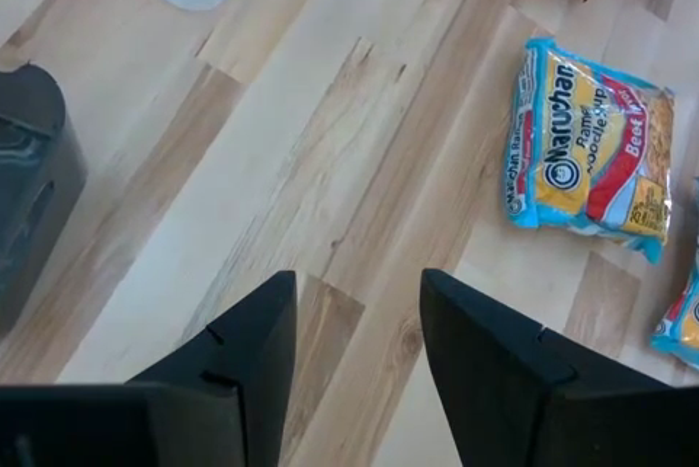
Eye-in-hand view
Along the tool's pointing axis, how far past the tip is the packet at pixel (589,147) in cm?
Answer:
20.4 centimeters
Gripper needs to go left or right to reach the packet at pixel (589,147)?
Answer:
Right
